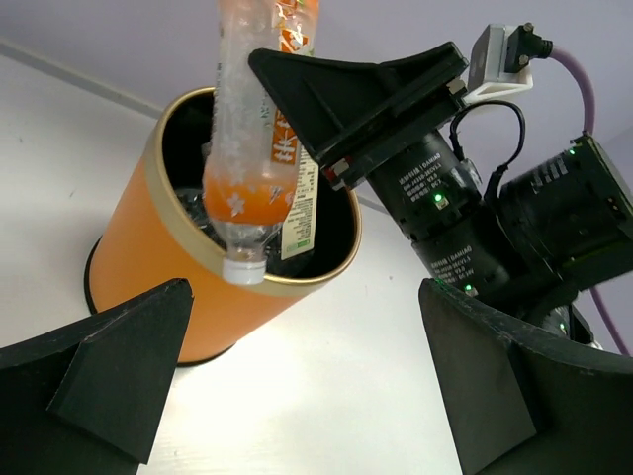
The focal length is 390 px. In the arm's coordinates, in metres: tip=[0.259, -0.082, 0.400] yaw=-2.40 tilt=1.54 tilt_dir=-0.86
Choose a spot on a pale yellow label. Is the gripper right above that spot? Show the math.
Pale yellow label: at (300, 225)
Where the gripper would land: (96, 438)
Offset right in the image ~ 0.086 m
Offset up in the image ~ 0.162 m
Image right, in the arm's axes = (cos(yaw), sin(yaw)) = (cos(-2.40), sin(-2.40)) = (-0.737, -0.675)
Image up, in the arm's axes = (-sin(yaw), cos(yaw)) = (0.675, -0.737)
Move = offset right * image right + offset up * image up = 0.086 * (-0.737, -0.675) + 0.162 * (0.675, -0.737) = (0.046, -0.177) m
Target = tip + move = (0.259, -0.082) + (0.046, -0.177) = (0.305, -0.259) m
Distance to move = sqrt(0.046**2 + (-0.177)**2) = 0.183 m
Lined up (within 0.02 m)? 0.183 >= 0.02, so no
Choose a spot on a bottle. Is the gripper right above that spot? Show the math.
Bottle: at (251, 168)
Where the gripper would land: (96, 438)
Offset right in the image ~ -0.004 m
Offset up in the image ~ 0.112 m
Image right, in the arm's axes = (cos(yaw), sin(yaw)) = (cos(-2.40), sin(-2.40)) = (-0.737, -0.675)
Image up, in the arm's axes = (-sin(yaw), cos(yaw)) = (0.675, -0.737)
Move = offset right * image right + offset up * image up = -0.004 * (-0.737, -0.675) + 0.112 * (0.675, -0.737) = (0.079, -0.080) m
Target = tip + move = (0.259, -0.082) + (0.079, -0.080) = (0.338, -0.162) m
Distance to move = sqrt(0.079**2 + (-0.080)**2) = 0.112 m
Lined up (within 0.02 m)? 0.112 >= 0.02, so no
